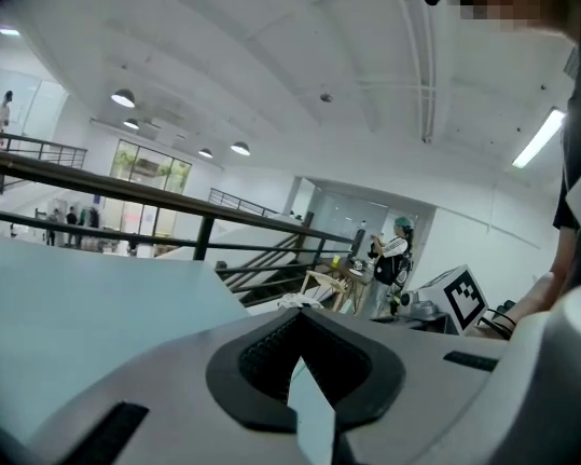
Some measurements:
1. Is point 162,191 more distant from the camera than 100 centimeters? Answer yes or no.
No
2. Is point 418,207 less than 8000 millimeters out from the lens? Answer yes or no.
Yes
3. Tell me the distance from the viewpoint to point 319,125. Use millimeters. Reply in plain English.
The distance from the camera to point 319,125 is 3956 millimeters.
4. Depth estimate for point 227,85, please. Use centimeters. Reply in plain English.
The camera sees point 227,85 at a depth of 304.6 centimeters.
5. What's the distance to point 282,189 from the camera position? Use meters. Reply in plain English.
Point 282,189 appears at a camera distance of 4.769 meters.
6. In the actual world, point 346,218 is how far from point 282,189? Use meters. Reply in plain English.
The 3D distance between point 346,218 and point 282,189 comes to 2.163 meters.
